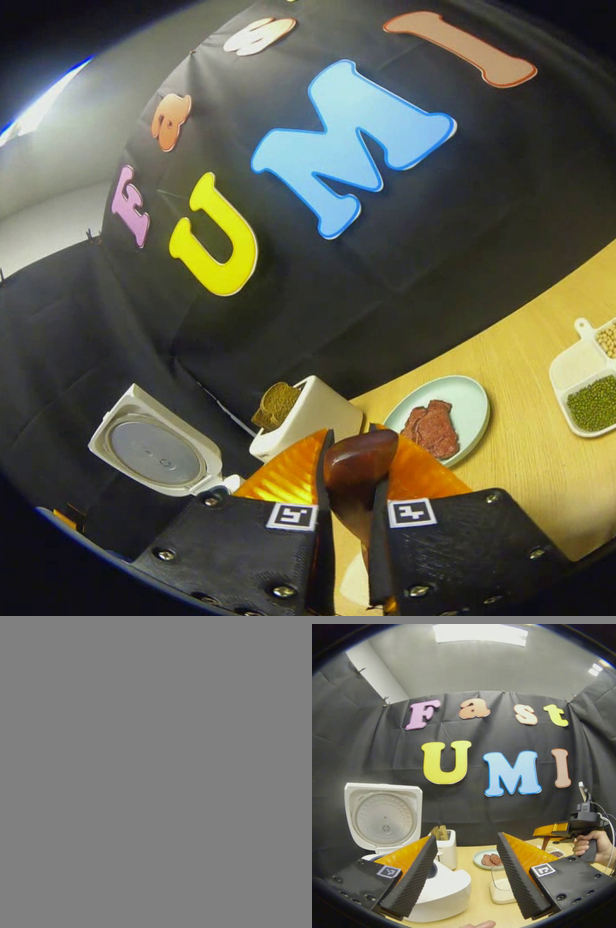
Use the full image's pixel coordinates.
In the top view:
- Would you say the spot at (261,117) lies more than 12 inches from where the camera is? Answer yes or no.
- yes
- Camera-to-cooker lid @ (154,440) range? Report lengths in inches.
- approximately 15.2 inches
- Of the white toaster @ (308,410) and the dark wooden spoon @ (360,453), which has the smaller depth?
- the dark wooden spoon
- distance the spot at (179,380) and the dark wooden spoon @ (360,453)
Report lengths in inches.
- approximately 45.7 inches
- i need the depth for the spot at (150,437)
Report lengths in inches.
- approximately 15.1 inches
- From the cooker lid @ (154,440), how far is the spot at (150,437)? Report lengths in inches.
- approximately 0.4 inches
